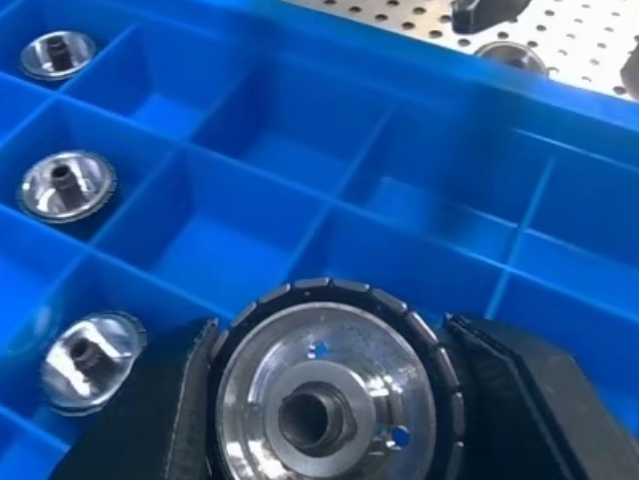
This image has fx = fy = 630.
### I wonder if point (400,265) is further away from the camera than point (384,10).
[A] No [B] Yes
A

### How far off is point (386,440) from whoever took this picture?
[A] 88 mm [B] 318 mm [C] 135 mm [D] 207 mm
A

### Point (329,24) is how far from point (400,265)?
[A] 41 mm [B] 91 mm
B

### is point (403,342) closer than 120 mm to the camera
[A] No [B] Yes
B

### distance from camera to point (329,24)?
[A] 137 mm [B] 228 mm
B

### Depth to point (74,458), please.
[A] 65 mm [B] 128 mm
A

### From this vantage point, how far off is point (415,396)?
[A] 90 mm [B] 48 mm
A

